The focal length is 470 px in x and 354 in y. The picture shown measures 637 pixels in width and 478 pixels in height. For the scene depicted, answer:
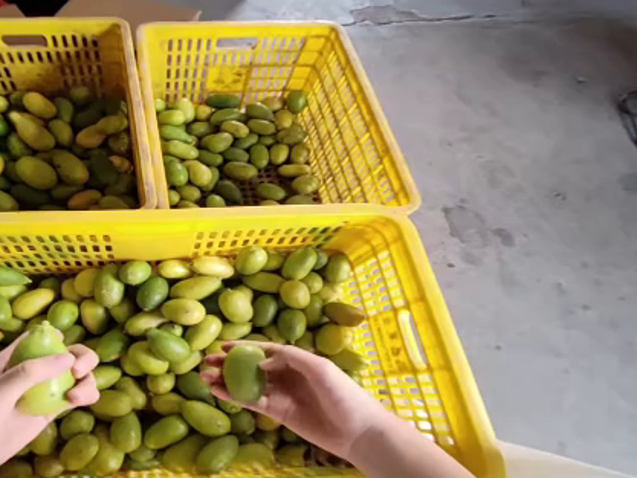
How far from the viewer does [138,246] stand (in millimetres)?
590

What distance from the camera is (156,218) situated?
0.555 m

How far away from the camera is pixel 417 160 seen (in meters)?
1.081

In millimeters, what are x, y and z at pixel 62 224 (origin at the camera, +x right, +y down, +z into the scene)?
(-304, -26, 518)

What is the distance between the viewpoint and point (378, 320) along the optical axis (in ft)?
2.170

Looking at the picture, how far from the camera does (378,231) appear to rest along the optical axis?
63.4 centimetres

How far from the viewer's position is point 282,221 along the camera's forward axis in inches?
23.58

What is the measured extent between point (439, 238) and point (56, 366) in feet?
2.699

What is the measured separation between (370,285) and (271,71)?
0.577 meters

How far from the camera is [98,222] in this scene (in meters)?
0.540

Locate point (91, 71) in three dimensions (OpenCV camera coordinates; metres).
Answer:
(-0.403, -0.404, 0.797)

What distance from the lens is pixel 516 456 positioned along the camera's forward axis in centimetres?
51.3

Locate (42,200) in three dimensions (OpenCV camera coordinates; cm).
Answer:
(-48.0, -9.4, 75.0)

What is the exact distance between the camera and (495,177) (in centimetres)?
112.5
